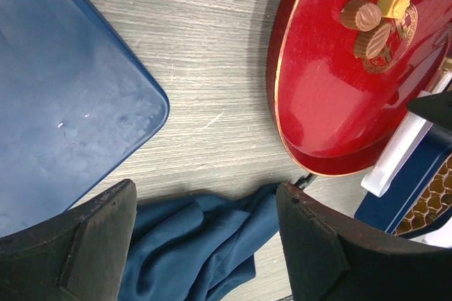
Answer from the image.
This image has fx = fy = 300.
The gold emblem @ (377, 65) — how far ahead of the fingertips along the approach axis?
18.1 centimetres
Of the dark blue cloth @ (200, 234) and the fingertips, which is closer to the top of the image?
the fingertips
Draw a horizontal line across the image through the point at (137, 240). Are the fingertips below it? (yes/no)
no
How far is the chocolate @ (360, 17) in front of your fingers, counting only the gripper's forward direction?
15.7 centimetres
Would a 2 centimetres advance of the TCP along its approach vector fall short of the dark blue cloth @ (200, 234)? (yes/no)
yes
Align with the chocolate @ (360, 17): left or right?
right
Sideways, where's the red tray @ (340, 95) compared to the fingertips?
right by 13.7 centimetres
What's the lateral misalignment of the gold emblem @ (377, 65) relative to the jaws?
right by 17.4 centimetres
